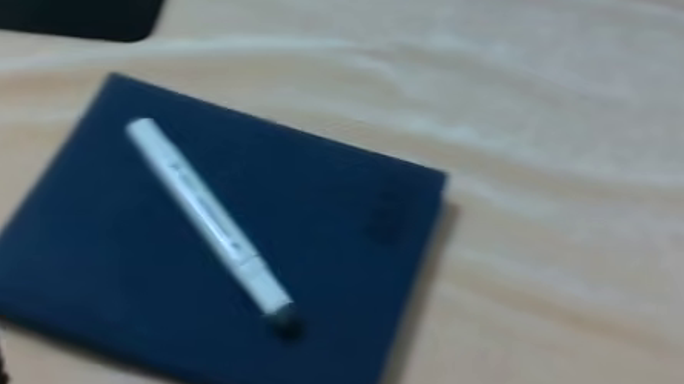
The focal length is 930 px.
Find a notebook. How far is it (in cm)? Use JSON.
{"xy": [112, 266], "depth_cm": 47.3}
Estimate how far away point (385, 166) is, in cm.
51.6
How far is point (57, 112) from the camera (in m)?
0.553
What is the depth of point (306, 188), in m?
0.506
